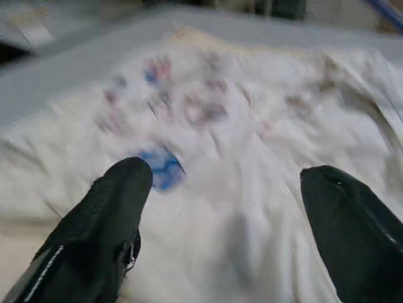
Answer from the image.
Of point (346, 289) and the cloth near (239, 164), which is a longer way from the camera? The cloth near (239, 164)
Of point (6, 233) and point (124, 250), which is a longer way from the camera? Point (6, 233)
Of point (100, 109) and point (381, 168), which is a longer way from the camera? Point (100, 109)
